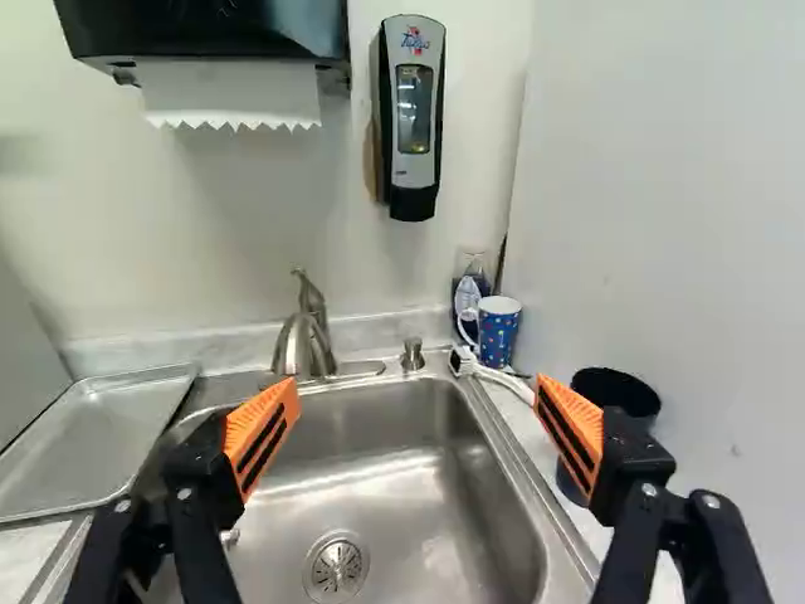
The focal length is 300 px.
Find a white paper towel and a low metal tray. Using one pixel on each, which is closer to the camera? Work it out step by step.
White paper towel: at (194, 93), depth ≈ 33.9 cm
Low metal tray: at (79, 456), depth ≈ 44.9 cm
Comparison: 33.9 < 44.9
Closer to the camera: white paper towel
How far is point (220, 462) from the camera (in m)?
0.11
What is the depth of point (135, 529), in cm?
9.6
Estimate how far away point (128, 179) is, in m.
0.50
